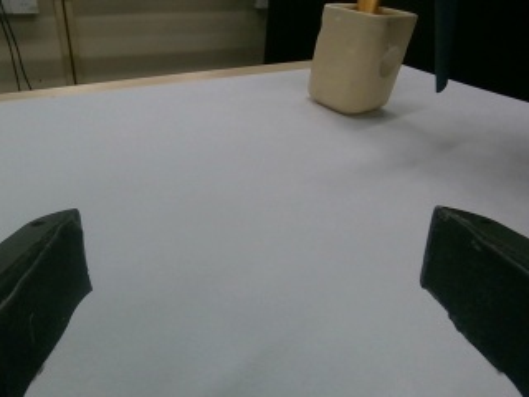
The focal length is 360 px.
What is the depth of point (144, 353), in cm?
16.5
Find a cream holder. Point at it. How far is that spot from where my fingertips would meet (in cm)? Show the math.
Where the fingertips would meet: at (249, 222), depth ≈ 11.4 cm
Cream holder: at (357, 57), depth ≈ 38.3 cm
Ahead = object depth - fingertip depth = 38.3 - 11.4 = 26.9 cm
Right of the fingertips ≈ 14.0 cm
Down from the fingertips ≈ -16.0 cm
Total distance = √(ahead² + right² + down²) = √(26.9² + 14.0² + (-16.0)²) = 34.3 cm
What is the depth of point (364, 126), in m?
0.40
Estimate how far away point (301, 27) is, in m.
1.24
